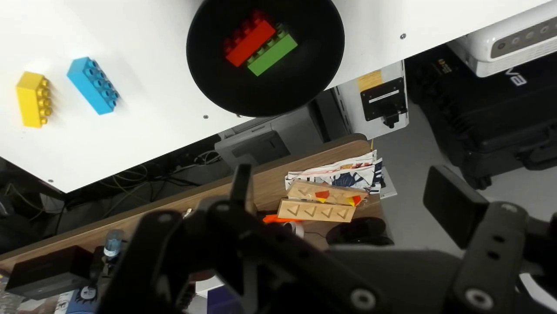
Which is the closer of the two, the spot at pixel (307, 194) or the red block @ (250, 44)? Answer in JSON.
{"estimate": "red block @ (250, 44)"}
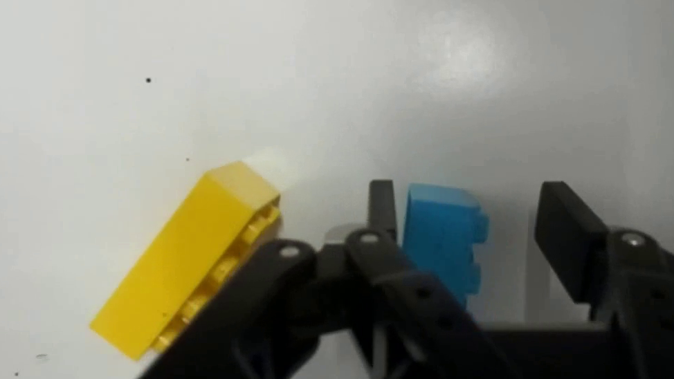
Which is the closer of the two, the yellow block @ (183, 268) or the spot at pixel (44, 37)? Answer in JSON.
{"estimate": "yellow block @ (183, 268)"}
